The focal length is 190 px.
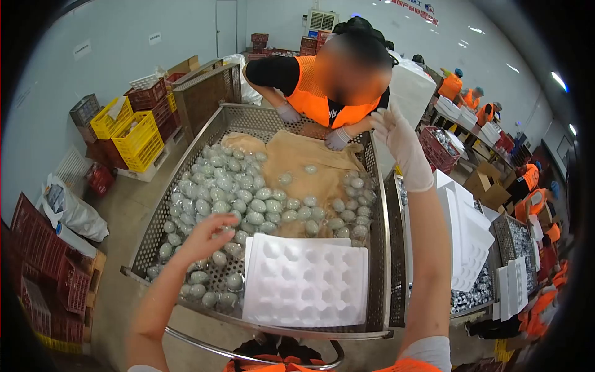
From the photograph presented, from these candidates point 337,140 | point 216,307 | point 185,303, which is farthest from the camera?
point 337,140

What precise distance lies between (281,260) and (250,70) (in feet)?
2.354

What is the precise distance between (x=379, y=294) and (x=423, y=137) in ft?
6.162

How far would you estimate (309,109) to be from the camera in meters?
0.739

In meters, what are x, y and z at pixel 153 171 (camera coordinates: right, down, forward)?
(-1.561, -0.232, 1.713)

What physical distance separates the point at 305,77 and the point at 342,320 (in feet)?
2.645

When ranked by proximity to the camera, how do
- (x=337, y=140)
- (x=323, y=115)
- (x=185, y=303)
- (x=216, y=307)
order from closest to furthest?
1. (x=185, y=303)
2. (x=216, y=307)
3. (x=323, y=115)
4. (x=337, y=140)

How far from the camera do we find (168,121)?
1.913 metres

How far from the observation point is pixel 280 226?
696 millimetres

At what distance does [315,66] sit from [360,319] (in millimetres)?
789

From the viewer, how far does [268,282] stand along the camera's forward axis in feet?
1.666

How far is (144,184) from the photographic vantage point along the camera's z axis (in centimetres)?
170.0

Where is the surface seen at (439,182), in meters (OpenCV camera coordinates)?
(0.861, -0.058, 0.861)

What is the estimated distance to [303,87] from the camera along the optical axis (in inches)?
24.73

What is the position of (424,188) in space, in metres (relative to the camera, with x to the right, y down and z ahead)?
(0.240, -0.006, 0.285)

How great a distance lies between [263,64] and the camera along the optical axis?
2.019 ft

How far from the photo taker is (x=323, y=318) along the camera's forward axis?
0.459 meters

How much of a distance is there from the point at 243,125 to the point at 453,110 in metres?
3.093

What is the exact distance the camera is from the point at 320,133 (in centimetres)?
96.4

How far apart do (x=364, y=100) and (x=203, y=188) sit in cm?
68.5

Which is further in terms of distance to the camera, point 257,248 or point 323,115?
point 323,115

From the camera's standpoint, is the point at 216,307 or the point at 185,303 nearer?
the point at 185,303

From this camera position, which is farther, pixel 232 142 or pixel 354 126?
pixel 232 142
